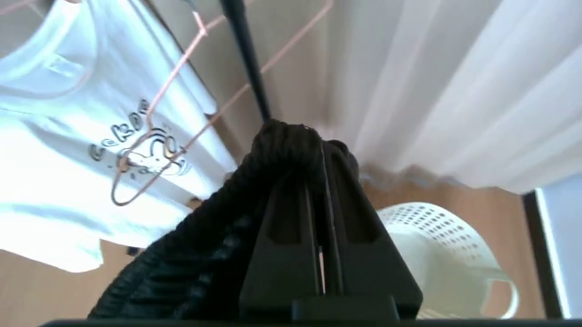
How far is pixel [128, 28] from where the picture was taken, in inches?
20.3
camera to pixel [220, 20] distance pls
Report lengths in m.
0.602
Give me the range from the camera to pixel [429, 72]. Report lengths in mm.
644
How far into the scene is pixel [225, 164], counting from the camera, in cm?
106.5
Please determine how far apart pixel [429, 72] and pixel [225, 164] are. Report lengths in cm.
70.9
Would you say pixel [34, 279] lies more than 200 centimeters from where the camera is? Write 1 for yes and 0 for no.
0
